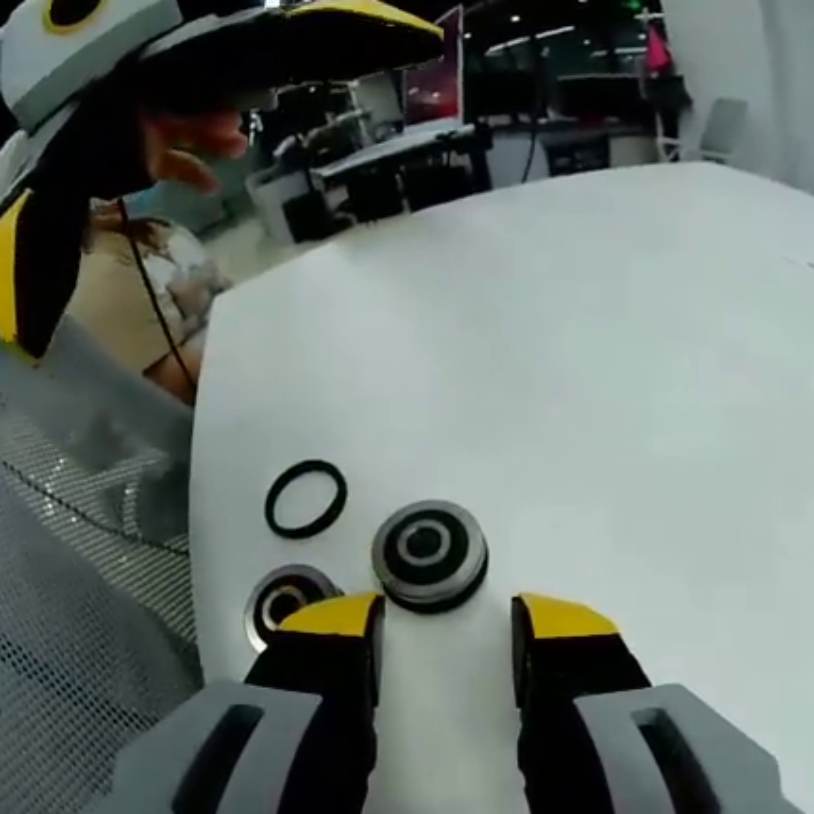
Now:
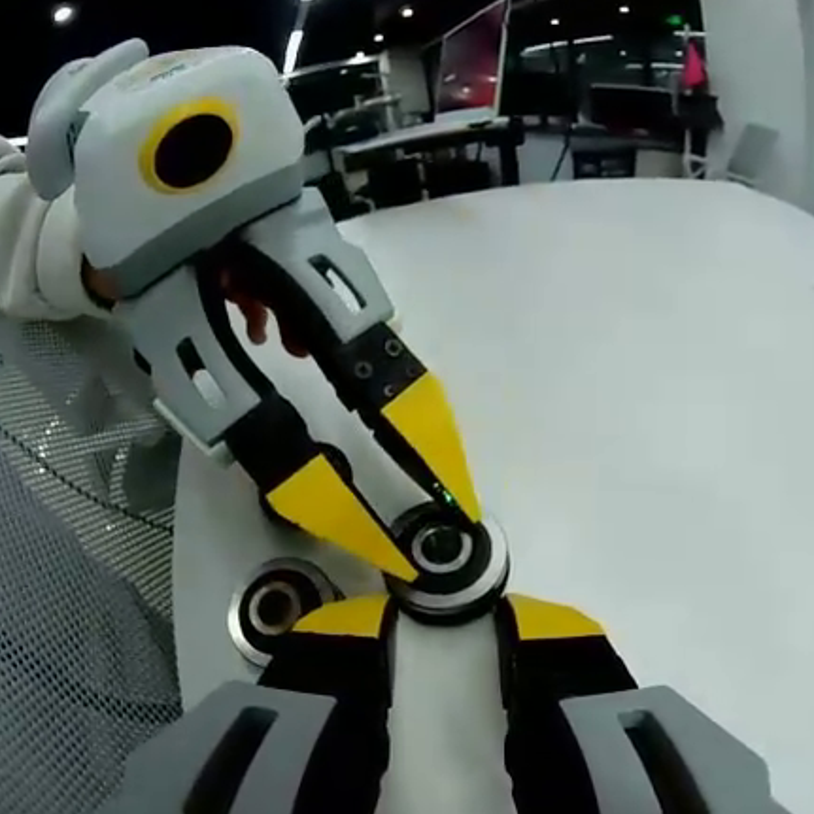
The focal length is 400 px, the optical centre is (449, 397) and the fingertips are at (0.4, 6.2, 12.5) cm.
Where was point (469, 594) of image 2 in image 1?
[450, 583]
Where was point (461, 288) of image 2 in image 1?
[442, 297]
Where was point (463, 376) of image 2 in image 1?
[447, 381]
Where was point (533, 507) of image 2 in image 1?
[513, 497]
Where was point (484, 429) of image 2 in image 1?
[466, 429]
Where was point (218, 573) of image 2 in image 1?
[231, 583]
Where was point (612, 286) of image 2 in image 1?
[585, 281]
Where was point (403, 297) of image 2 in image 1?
[387, 312]
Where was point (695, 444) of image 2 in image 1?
[670, 425]
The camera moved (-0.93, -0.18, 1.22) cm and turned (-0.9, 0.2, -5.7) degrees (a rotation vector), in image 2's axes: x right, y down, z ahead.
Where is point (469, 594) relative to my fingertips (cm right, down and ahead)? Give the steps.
Same point in image 1: (450, 583)
Lens distortion: too large to triangulate
Estimated depth ≈ 11.2 cm
Right of the camera ≈ 0.6 cm
Down from the camera ≈ 6.0 cm
Offset = (right, down, depth) - fingertips = (0.6, 6.0, 11.2) - (0.4, 6.2, 12.5) = (0.2, -0.2, -1.3) cm
Between the fingers? yes
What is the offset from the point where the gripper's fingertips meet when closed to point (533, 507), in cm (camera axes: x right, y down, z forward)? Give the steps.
Same point in image 1: (513, 497)
Lens distortion: too large to triangulate
Estimated depth ≈ 15.0 cm
Right of the camera ≈ 3.3 cm
Down from the camera ≈ 4.3 cm
Offset = (right, down, depth) - fingertips = (3.3, 4.3, 15.0) - (0.4, 6.2, 12.5) = (2.9, -1.9, 2.5) cm
Between the fingers? no
